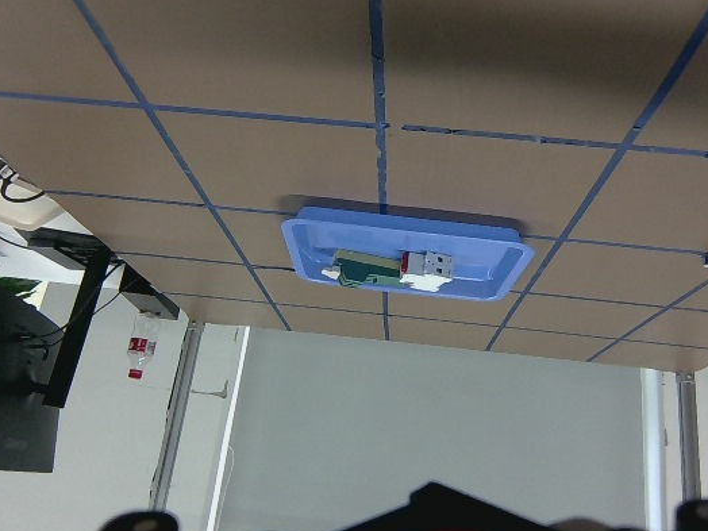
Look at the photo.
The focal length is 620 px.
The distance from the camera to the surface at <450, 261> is 0.923 m.
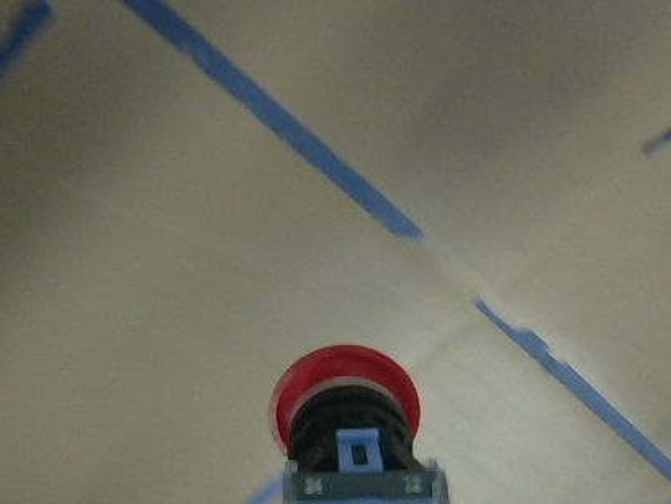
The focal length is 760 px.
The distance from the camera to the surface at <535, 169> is 0.365 m.
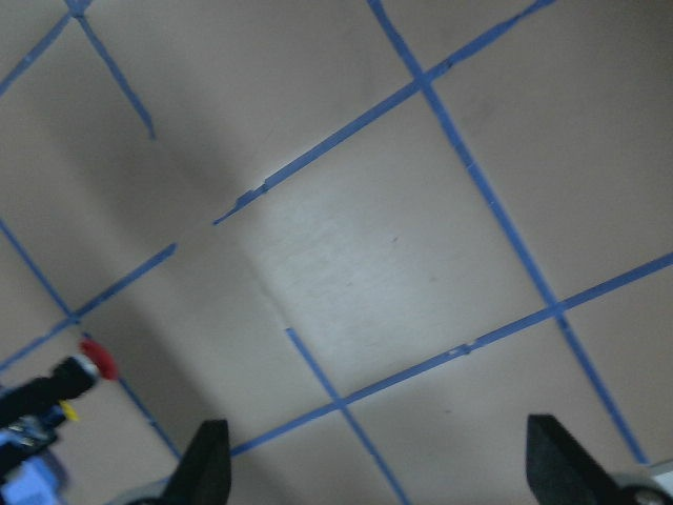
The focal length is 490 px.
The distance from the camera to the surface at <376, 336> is 0.501 m.
